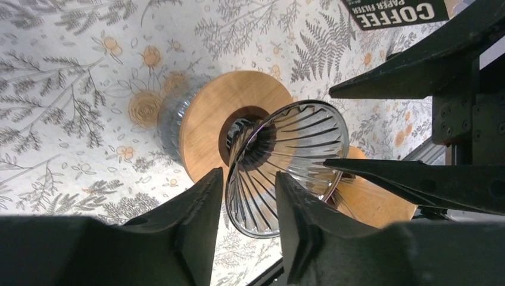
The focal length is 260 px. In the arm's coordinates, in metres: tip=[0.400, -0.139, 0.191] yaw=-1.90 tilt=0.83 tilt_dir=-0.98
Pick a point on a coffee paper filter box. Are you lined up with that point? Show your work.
Coffee paper filter box: at (377, 14)
Spot straight below the gripper: (201, 150)
Error right in the image ≈ 0.308 m
Error up in the image ≈ 0.153 m
Image right, in the arm's axes = (cos(yaw), sin(yaw)) = (cos(-1.90), sin(-1.90)) = (-0.323, -0.946)
Image up, in the arm's axes = (-sin(yaw), cos(yaw)) = (0.946, -0.323)
Move = error right × image right + error up × image up = 0.308 × (-0.323, -0.946) + 0.153 × (0.946, -0.323) = (0.045, -0.341) m
Goal = tip + move = (0.400, -0.139) + (0.045, -0.341) = (0.445, -0.480) m
Distance to move = √(0.045² + (-0.341)²) = 0.344 m
Lined up (within 0.02 m)? 0.344 ≥ 0.02, so no
